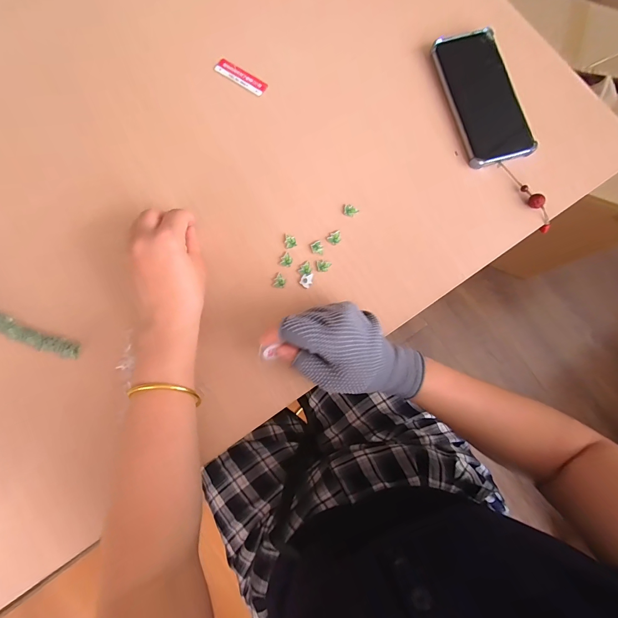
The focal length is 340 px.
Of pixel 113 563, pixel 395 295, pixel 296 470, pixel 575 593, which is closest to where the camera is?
pixel 575 593

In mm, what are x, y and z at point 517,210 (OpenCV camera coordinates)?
(242, -114, 391)

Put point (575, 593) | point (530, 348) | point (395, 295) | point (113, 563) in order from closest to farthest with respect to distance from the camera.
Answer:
1. point (575, 593)
2. point (113, 563)
3. point (395, 295)
4. point (530, 348)

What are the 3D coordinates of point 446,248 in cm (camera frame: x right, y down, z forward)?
(15.9, -7.0, 39.0)

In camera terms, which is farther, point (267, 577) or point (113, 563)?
point (267, 577)

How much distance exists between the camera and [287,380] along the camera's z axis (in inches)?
14.32

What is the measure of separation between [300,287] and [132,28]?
15.75 inches

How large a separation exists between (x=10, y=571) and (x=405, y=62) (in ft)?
2.282

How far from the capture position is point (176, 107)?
1.346 feet

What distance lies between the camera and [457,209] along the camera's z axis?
39.5 centimetres

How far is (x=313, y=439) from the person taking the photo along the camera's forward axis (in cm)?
55.0

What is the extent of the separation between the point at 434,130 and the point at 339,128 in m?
0.114

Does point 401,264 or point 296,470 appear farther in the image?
point 296,470

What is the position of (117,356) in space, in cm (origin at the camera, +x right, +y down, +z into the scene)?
(-20.4, 5.1, 36.1)

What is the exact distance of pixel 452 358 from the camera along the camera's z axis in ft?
3.754

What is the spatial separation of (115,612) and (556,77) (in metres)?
0.669

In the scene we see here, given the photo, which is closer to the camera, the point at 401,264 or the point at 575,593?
the point at 575,593

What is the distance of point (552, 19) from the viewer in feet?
2.408

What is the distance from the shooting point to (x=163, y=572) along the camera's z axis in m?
0.245

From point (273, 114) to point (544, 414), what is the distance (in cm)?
44.4

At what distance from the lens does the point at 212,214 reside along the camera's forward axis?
39.1 centimetres

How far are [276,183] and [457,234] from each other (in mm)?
220

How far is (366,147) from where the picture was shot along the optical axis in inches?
15.95
